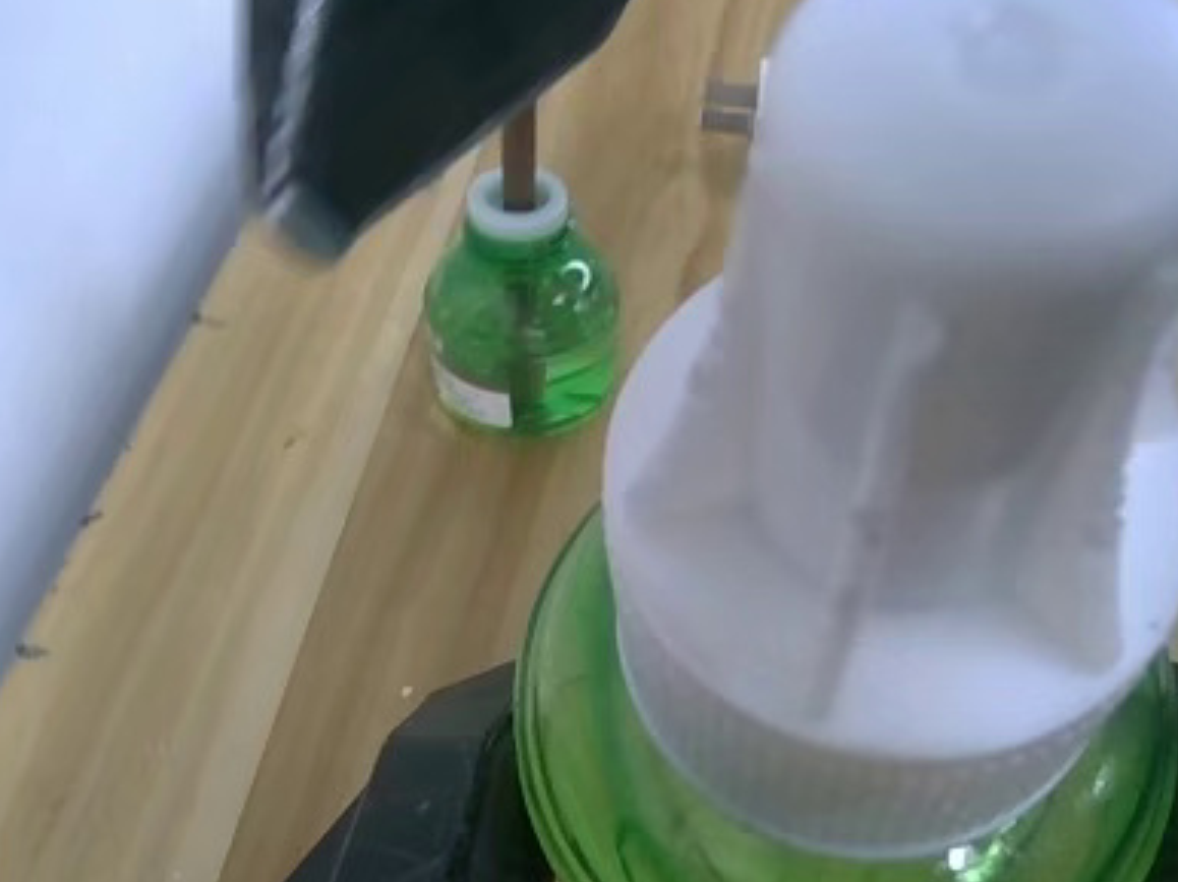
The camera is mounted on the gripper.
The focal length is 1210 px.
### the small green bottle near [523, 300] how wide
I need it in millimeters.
About 42 mm, judging by the image.

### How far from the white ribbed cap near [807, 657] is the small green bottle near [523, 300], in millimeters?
roughly 209 mm

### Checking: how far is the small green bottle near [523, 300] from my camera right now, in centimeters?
That's 25.1 cm.

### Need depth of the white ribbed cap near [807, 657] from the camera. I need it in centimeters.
Somewhere near 5.7 cm.

